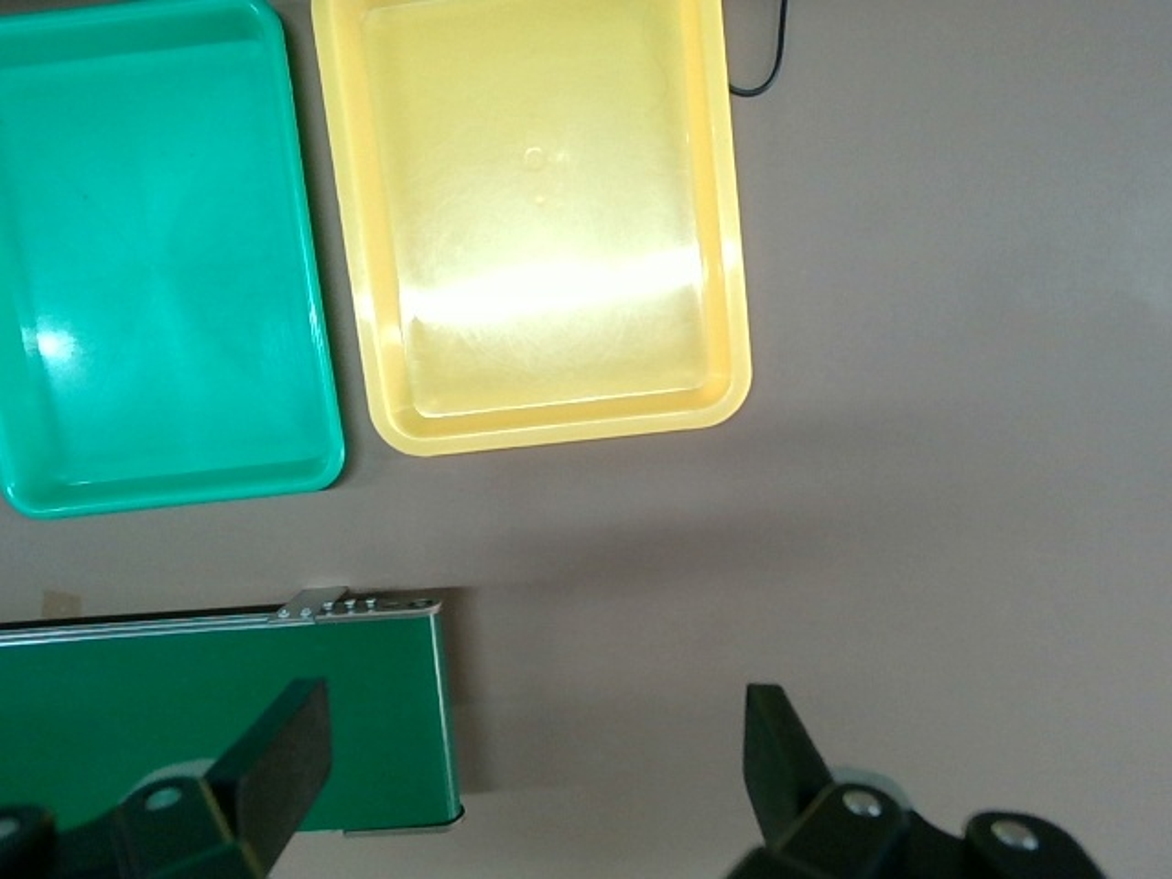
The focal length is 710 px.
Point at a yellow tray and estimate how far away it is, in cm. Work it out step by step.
Location: (535, 173)
Opposite edges: (344, 230), (734, 197)
Size in pixels = √((734 − 344)² + (230 − 197)²) = 391 px
Actual size ≈ 26.3 cm
Distance from the camera = focal length × actual size ÷ size in pixels = 710 × 26.3 ÷ 391 = 47.8 cm
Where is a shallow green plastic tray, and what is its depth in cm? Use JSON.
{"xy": [169, 379], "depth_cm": 51.8}
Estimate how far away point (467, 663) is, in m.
0.542
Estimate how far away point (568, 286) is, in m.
0.504
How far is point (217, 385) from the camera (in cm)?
51.7
